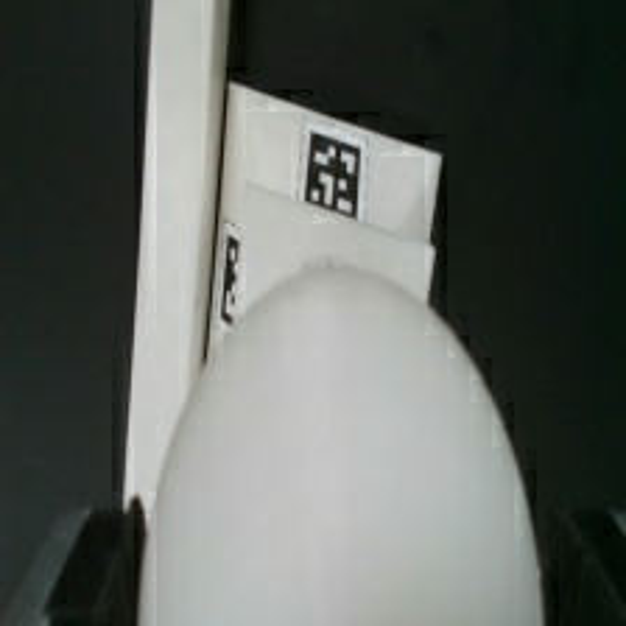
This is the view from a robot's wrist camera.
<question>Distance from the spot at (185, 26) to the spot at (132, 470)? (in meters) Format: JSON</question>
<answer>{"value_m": 0.095}</answer>
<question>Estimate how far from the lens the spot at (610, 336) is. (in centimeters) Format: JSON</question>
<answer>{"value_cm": 20.0}</answer>
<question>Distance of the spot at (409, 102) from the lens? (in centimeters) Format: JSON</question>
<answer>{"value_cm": 18.4}</answer>
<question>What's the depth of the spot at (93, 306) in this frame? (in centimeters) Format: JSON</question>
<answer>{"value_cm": 19.1}</answer>
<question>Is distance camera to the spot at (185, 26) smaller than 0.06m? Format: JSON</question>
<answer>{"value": false}</answer>
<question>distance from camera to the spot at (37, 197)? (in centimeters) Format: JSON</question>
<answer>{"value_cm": 18.4}</answer>
